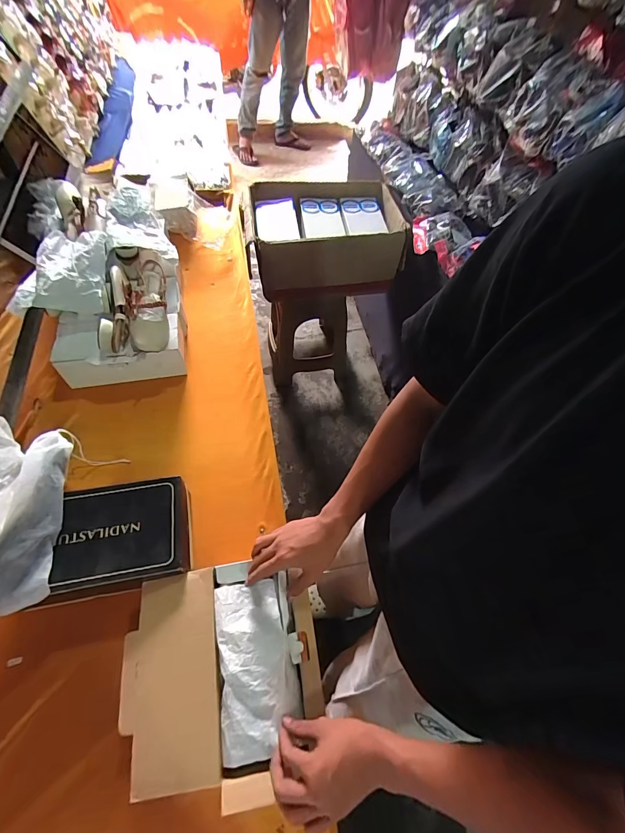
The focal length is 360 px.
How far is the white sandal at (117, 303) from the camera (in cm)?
83.4
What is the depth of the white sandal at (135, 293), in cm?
85.0
